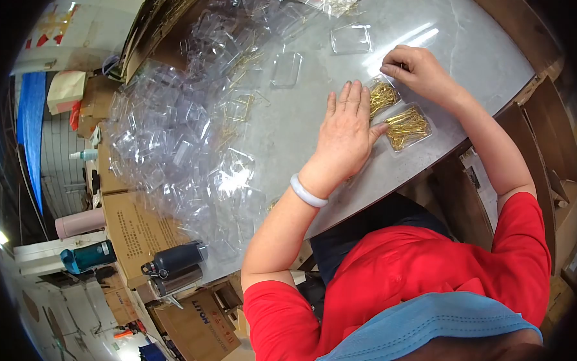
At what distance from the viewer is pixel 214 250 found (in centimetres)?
52.8

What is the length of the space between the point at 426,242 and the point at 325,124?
0.830 feet

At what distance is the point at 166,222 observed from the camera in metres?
0.561

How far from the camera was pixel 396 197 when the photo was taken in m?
0.501

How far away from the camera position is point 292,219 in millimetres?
267

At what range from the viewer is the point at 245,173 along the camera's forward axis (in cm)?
44.9

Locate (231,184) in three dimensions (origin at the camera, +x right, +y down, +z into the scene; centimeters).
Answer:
(-13.8, 1.0, 47.2)

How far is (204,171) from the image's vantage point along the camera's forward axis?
0.511m

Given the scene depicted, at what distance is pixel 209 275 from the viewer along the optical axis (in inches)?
22.20

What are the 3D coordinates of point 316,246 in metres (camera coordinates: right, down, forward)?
(0.078, 0.185, 0.527)

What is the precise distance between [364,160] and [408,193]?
79.7cm

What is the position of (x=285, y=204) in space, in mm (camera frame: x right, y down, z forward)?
(-4, 33, 276)

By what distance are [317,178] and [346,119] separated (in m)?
0.099

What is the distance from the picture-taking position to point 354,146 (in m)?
0.256

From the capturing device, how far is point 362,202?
1.068 feet
